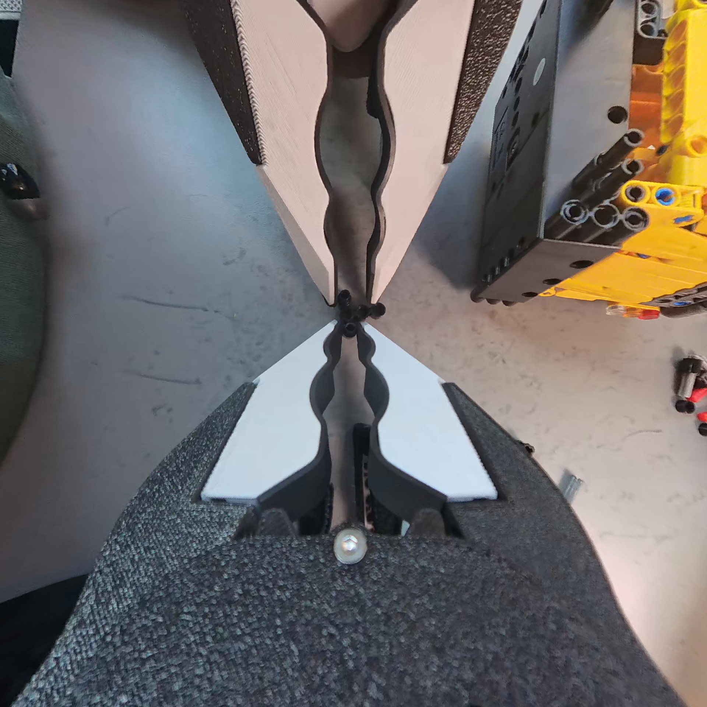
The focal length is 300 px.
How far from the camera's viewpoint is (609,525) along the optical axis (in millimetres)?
159

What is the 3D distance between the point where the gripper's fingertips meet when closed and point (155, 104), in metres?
0.16

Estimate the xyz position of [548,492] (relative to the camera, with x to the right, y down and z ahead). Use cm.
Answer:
(4.2, 3.0, 6.4)

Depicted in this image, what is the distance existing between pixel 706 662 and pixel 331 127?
35.1 cm

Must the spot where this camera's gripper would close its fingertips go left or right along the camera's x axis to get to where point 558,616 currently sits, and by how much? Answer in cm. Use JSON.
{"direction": "right", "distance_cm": 3.0}

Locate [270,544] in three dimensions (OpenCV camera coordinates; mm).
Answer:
(-14, 33, 51)

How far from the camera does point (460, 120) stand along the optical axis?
9.9 cm

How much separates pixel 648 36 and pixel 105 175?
0.761 ft

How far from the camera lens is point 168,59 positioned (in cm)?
15.7

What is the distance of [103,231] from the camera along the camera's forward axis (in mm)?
150

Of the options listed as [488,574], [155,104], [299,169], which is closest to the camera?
[488,574]

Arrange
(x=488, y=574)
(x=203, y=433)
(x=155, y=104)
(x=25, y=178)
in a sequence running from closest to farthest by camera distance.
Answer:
1. (x=488, y=574)
2. (x=203, y=433)
3. (x=25, y=178)
4. (x=155, y=104)

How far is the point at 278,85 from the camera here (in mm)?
90

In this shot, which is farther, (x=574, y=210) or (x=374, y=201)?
(x=374, y=201)

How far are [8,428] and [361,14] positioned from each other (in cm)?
22.7

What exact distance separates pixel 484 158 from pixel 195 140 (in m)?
0.16

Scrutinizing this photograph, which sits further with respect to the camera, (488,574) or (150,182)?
(150,182)

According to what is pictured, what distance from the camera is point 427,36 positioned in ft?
0.28

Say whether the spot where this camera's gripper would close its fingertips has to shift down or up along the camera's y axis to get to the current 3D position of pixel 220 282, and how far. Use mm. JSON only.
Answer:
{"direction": "up", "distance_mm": 22}

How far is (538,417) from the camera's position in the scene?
0.527ft

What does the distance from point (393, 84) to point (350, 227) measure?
7.1cm

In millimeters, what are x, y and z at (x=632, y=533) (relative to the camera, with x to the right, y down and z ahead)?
(150, 97, 160)

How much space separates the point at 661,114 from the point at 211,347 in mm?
191

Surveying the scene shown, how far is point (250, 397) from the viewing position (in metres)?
0.09

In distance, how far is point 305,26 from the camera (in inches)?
3.24

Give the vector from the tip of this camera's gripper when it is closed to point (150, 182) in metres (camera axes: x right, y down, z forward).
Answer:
(-0.105, -0.074, 0.001)

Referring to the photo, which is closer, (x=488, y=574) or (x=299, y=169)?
(x=488, y=574)
